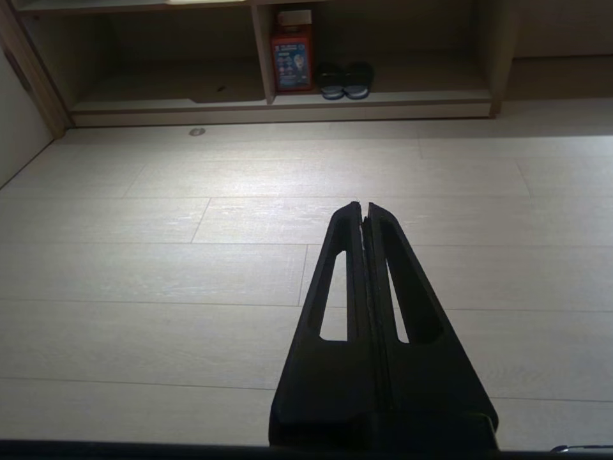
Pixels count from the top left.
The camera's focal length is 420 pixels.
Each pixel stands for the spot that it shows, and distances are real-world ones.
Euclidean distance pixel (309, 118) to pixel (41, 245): 0.949 m.
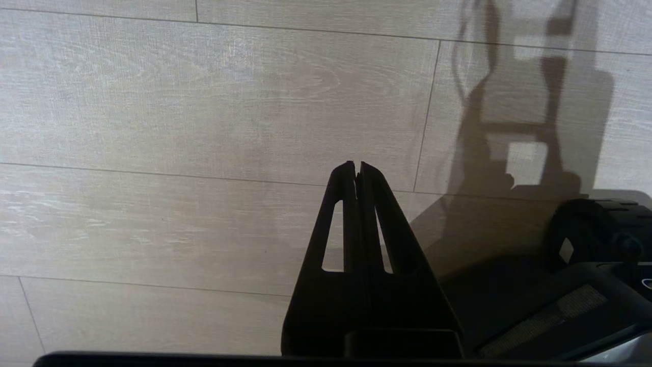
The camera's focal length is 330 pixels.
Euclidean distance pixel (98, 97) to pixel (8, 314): 0.457 m.
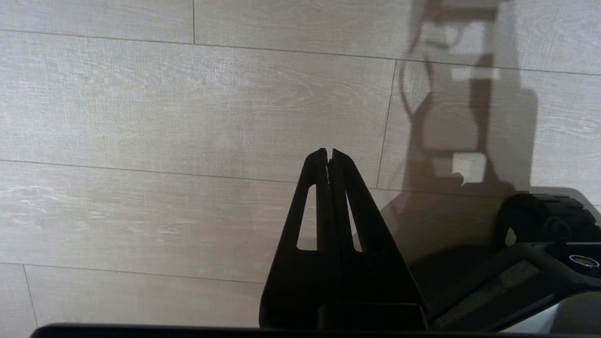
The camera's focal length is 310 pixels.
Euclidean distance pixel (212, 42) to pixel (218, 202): 0.247 m.
